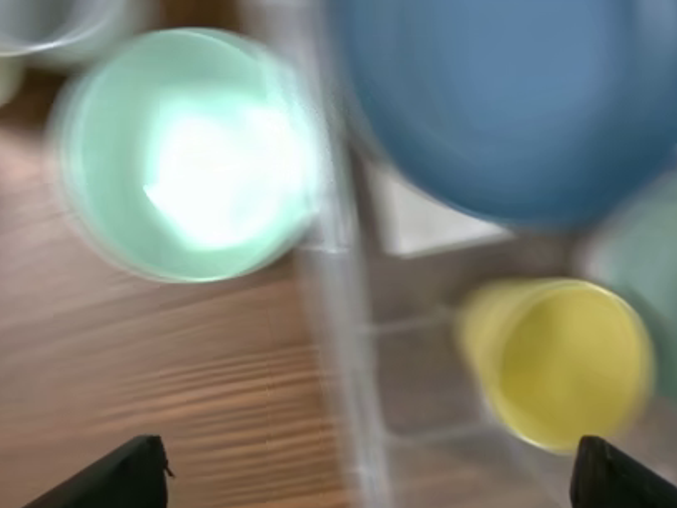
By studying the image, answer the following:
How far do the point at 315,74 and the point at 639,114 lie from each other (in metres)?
0.19

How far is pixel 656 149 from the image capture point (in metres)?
0.28

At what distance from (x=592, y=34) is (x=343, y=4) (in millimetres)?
146

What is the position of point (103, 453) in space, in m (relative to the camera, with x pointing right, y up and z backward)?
(-0.138, -0.118, -0.323)

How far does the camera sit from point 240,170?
310mm

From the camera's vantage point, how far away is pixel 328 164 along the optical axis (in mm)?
312

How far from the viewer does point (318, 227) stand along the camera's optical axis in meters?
0.32

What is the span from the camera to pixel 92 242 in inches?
12.30

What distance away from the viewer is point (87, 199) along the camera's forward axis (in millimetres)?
279

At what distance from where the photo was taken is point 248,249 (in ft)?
1.03

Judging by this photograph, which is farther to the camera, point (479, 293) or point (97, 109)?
point (479, 293)

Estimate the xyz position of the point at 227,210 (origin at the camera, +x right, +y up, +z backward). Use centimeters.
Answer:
(-6.2, 2.4, -31.2)

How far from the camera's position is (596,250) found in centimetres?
32.0

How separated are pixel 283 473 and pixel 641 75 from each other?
0.32 metres

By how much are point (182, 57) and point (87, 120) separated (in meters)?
0.06

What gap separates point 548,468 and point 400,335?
13.1cm

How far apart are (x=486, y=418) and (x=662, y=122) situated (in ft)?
0.66

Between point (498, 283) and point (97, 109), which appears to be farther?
point (498, 283)

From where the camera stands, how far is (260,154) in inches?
12.18

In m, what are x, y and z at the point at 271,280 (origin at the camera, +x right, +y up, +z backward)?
(-0.038, -0.016, -0.317)
